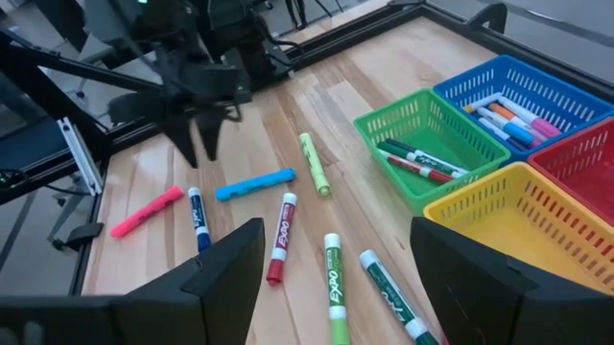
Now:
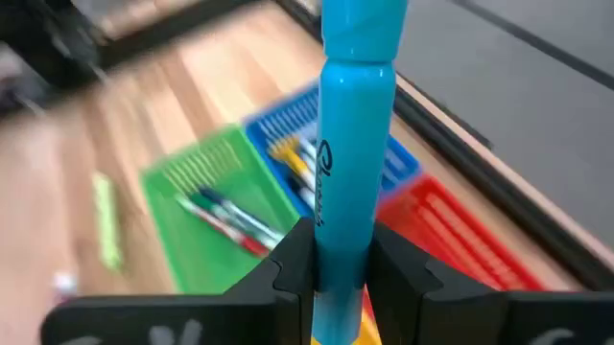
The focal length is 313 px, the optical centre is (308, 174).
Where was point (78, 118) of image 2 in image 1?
[274, 102]
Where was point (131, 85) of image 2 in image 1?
[315, 80]
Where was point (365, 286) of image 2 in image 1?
on the gripper
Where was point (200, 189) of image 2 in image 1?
[390, 140]
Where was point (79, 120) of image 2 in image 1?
[275, 103]
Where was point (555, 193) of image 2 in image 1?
out of view
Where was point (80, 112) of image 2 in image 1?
[276, 98]
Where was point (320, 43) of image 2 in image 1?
[477, 42]
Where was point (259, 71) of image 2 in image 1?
[422, 65]
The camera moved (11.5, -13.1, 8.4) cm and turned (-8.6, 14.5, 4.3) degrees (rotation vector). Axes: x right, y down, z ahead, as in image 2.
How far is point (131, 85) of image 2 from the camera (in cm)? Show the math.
Same point in image 1: (315, 80)
Lens distortion: small
With the camera's turn undone = (315, 80) rotated by (8.6, -14.5, -4.3) degrees = (223, 25)
Parallax in x = 223 - 131 = 92 px
Pixels from centre = 223 - 308 = -85 px
Depth = (focal length * move right - pixels from centre * move ahead) / parallax = (313 * 11.5 - (-85) * 8.4) / 92 = (3599.5 - (-714)) / 92 = 4313.5 / 92 = 46.9 cm
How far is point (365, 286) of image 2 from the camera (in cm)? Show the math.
Same point in image 1: it moves with the camera, so can't triangulate
Depth: about 9.6 cm
